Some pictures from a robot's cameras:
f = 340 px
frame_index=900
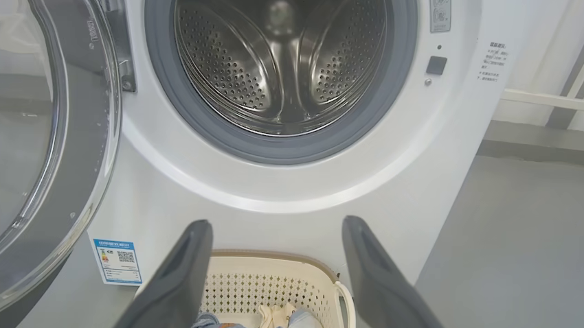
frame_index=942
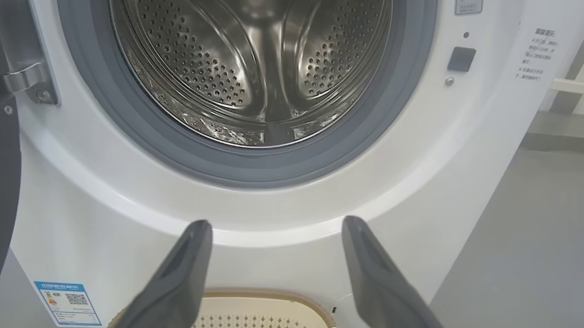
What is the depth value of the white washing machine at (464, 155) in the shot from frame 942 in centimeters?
Somewhere near 35.6 centimetres.
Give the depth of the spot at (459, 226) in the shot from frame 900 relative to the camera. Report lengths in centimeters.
That's 89.2 centimetres.
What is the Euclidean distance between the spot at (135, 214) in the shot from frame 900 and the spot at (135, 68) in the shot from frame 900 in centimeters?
Somewhere around 22.0 centimetres.
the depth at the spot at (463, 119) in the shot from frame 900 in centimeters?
The spot at (463, 119) in the shot from frame 900 sits about 44.7 centimetres away.
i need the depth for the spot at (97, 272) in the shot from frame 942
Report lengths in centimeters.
Roughly 41.7 centimetres from the viewpoint.
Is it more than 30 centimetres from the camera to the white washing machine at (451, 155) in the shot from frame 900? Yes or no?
yes
